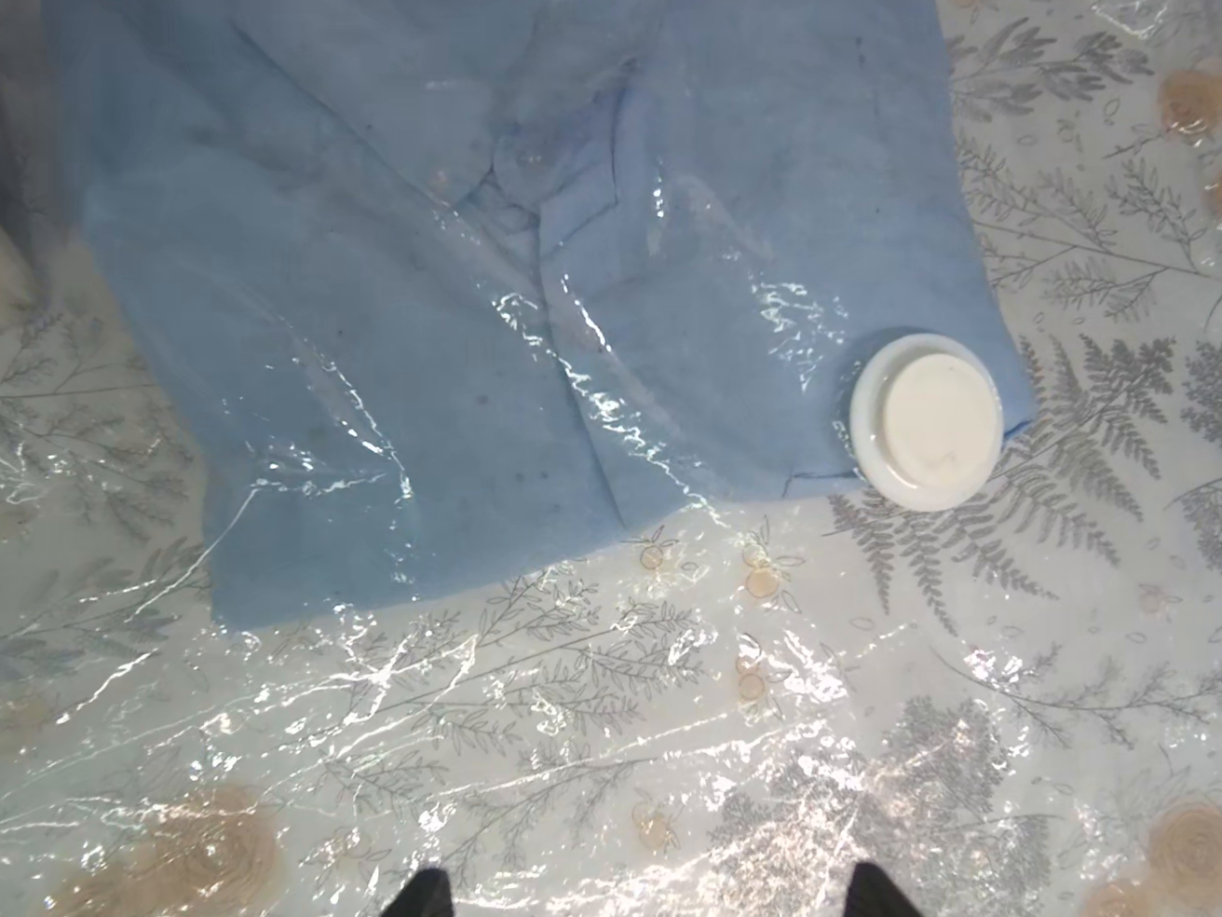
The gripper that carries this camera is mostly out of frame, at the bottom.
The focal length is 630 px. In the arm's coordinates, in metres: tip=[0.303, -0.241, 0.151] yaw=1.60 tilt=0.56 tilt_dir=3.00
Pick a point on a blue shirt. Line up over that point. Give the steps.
Blue shirt: at (510, 273)
Going straight down, the gripper lands at: (599, 719)
Gap right in the image ≈ -0.033 m
Gap up in the image ≈ 0.152 m
Image right, in the arm's axes = (cos(yaw), sin(yaw)) = (cos(1.60), sin(1.60)) = (-0.029, 1.000)
Image up, in the arm's axes = (-sin(yaw), cos(yaw)) = (-1.000, -0.029)
Move = gap right × image right + gap up × image up = -0.033 × (-0.029, 1.000) + 0.152 × (-1.000, -0.029) = (-0.151, -0.037) m
Goal = tip + move = (0.303, -0.241) + (-0.151, -0.037) = (0.152, -0.278) m
Distance to move = √((-0.151)² + (-0.037)²) = 0.155 m
Already lined up (within 0.02 m)? 0.155 ≥ 0.02, so no
